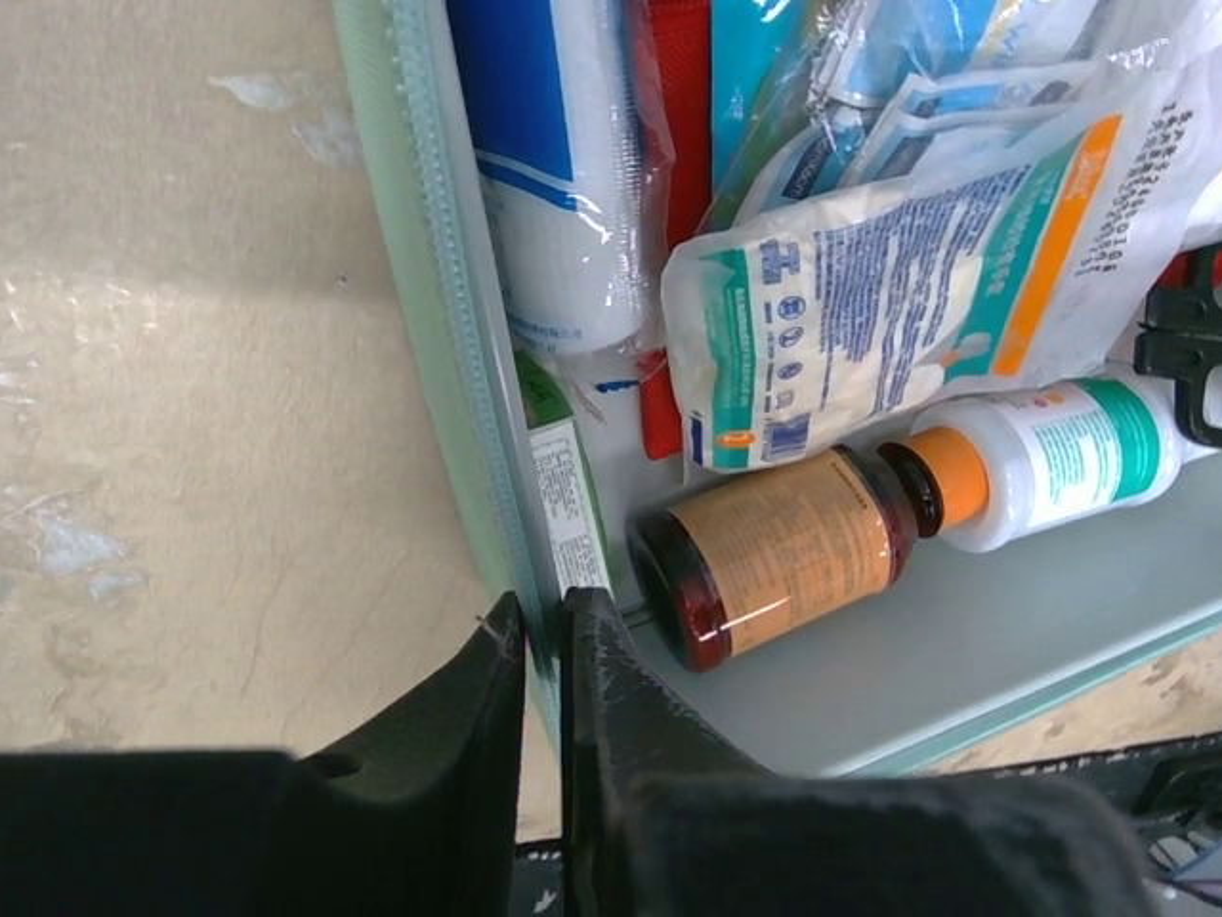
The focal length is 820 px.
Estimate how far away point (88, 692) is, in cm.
22.6
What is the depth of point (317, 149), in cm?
17.1
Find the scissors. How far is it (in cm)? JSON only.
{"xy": [1196, 335], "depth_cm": 22.9}
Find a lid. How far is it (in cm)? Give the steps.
Pixel: (944, 447)
Edge pixels: (934, 428), (972, 517)
Apparent size = sqrt((972 - 934)^2 + (517 - 428)^2) = 97 px
Real size ≈ 2.8 cm
Depth = focal length * real size / apparent size = 820 * 2.8 / 97 = 23.7 cm
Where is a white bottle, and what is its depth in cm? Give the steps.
Pixel: (1072, 449)
Edge pixels: (1042, 390), (1081, 516)
Apparent size = sqrt((1081 - 1042)^2 + (516 - 390)^2) = 132 px
Real size ≈ 3.8 cm
Depth = focal length * real size / apparent size = 820 * 3.8 / 132 = 23.6 cm
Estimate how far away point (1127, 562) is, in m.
0.244
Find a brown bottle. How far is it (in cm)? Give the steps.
Pixel: (785, 543)
Edge pixels: (650, 604), (931, 475)
Apparent size = sqrt((931 - 650)^2 + (604 - 475)^2) = 309 px
Real size ≈ 8.7 cm
Depth = focal length * real size / apparent size = 820 * 8.7 / 309 = 23.1 cm
